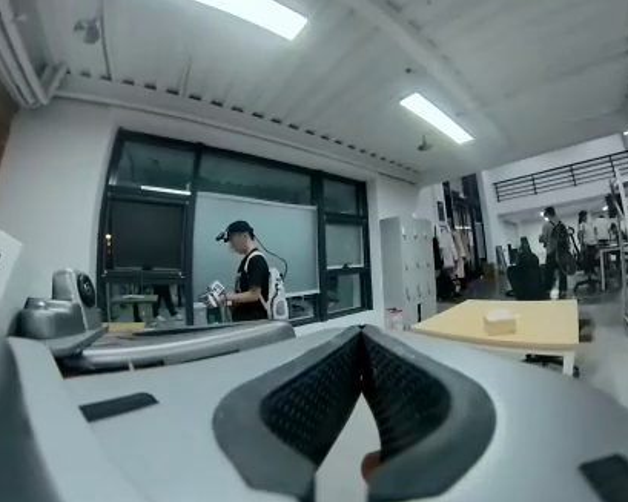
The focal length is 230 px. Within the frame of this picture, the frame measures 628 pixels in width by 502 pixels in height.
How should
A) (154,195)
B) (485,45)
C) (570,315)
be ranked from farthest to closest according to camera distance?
(154,195)
(485,45)
(570,315)

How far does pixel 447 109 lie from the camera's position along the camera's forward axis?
6.612 feet

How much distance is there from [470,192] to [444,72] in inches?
200.54

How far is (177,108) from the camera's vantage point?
2023mm

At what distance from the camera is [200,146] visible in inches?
100.48

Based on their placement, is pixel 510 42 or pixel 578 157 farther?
pixel 578 157

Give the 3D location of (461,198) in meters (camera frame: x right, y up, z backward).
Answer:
(3.789, 1.283, -5.131)

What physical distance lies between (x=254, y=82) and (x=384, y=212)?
2.642 meters

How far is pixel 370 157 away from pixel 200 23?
283.2cm

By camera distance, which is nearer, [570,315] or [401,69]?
[570,315]

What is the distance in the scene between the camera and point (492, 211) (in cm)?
508.5

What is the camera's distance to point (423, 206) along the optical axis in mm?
4217

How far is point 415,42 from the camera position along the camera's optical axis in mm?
1090

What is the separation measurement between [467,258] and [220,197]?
468.6 centimetres

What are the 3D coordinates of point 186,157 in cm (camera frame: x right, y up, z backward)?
(-153.5, 103.4, -252.1)

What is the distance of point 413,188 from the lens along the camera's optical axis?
13.393ft

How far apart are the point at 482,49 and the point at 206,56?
2314 millimetres

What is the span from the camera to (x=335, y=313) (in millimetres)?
3469

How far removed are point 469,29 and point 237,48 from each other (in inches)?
71.85

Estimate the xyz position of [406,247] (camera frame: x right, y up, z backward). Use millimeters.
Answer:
(1317, 20, -3190)

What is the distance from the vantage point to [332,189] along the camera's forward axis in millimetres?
3569

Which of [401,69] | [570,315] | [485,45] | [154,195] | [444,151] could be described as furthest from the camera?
[444,151]

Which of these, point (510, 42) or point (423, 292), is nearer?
point (510, 42)
